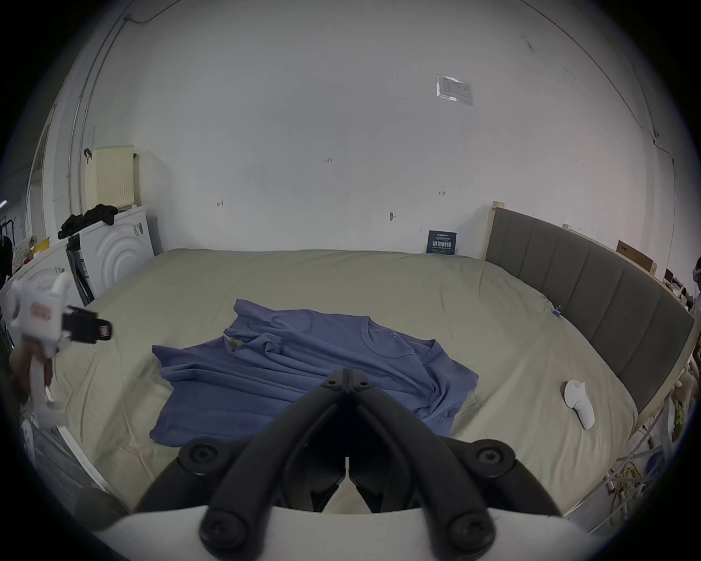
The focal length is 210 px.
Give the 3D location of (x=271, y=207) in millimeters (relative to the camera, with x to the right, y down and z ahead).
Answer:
(-427, -395, 1016)

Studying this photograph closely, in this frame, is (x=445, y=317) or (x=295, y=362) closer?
(x=295, y=362)

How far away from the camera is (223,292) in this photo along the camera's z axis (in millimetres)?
611

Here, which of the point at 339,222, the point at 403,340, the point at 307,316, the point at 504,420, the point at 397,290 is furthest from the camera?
the point at 339,222

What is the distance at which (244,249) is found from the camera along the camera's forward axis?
1.115 metres

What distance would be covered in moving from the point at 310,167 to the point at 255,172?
0.301m

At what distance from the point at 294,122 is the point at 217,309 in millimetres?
942

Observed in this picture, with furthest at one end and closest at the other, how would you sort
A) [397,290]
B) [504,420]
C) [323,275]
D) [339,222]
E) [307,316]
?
[339,222] → [323,275] → [397,290] → [307,316] → [504,420]

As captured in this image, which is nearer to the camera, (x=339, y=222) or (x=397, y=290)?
(x=397, y=290)

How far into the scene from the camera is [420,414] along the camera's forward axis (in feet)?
0.882

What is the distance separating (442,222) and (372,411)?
1155mm

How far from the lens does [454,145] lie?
85.4cm

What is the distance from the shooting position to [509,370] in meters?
0.343

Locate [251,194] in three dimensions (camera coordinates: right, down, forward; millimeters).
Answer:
(-541, -472, 983)

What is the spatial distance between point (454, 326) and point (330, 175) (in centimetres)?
87.6

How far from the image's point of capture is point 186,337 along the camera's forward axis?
403 millimetres

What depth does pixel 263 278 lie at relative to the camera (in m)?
0.713

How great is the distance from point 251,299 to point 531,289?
3.324 ft

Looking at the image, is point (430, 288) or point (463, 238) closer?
point (430, 288)

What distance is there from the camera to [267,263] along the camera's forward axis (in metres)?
0.857

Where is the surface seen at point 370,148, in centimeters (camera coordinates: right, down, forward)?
(9.5, -65.7, 89.0)

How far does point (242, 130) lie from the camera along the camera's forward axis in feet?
2.705

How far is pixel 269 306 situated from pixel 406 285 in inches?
17.58
